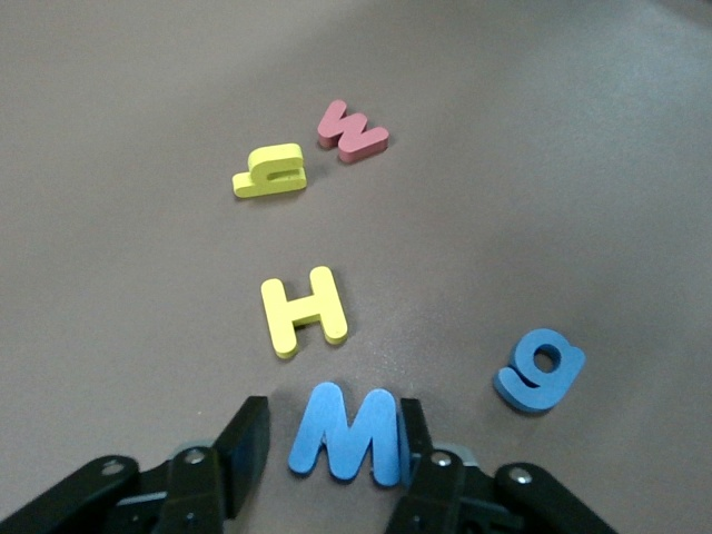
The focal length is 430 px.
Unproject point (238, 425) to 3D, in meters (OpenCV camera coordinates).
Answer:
(-0.038, 0.049, 0.136)

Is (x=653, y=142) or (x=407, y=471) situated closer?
(x=407, y=471)

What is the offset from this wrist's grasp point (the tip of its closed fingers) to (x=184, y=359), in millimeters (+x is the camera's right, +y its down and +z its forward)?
(-58, -28, 3)

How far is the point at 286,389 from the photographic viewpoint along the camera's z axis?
164 millimetres

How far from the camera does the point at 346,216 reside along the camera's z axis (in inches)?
7.81

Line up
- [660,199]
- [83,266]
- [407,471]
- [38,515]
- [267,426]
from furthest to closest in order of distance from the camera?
[660,199]
[83,266]
[267,426]
[407,471]
[38,515]

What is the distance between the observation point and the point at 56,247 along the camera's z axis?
0.188 meters

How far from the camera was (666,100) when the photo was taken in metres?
0.235

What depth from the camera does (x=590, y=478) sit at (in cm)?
15.1

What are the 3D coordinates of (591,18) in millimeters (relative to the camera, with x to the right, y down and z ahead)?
(144, -157, 265)

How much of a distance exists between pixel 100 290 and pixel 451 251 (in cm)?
15.1

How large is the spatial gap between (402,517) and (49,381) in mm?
148

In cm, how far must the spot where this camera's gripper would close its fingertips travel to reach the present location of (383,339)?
4.1

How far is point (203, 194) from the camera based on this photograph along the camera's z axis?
203 mm

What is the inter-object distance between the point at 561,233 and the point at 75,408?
0.213 metres

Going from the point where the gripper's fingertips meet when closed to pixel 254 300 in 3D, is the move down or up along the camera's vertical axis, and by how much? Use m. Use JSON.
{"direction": "up", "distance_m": 0.050}

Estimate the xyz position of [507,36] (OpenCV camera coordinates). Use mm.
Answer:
(89, -141, 256)

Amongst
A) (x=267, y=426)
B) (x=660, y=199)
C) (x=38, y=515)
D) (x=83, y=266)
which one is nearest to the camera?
(x=38, y=515)

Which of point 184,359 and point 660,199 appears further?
point 660,199

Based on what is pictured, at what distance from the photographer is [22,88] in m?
0.230

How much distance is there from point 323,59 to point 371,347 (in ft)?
0.558

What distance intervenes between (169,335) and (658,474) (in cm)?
18.9

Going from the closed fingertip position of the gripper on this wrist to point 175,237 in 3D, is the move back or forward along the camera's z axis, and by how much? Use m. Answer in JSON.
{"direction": "forward", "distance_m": 0.028}

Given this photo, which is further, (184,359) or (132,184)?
(132,184)

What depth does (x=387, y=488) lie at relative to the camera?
0.150 metres

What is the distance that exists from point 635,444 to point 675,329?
0.174ft

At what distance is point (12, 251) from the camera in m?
0.187
